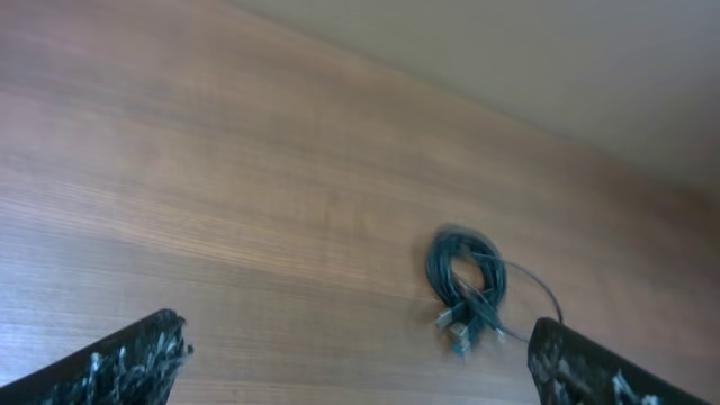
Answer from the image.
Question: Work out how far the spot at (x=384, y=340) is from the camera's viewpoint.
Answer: 30.1 cm

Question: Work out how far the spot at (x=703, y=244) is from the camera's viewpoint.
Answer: 66.7 cm

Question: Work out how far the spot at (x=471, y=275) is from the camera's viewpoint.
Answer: 38.6 cm

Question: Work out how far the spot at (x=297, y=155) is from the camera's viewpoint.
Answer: 38.9 cm

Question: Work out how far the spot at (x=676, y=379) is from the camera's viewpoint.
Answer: 41.7 cm

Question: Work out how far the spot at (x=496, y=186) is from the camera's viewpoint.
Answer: 50.8 cm

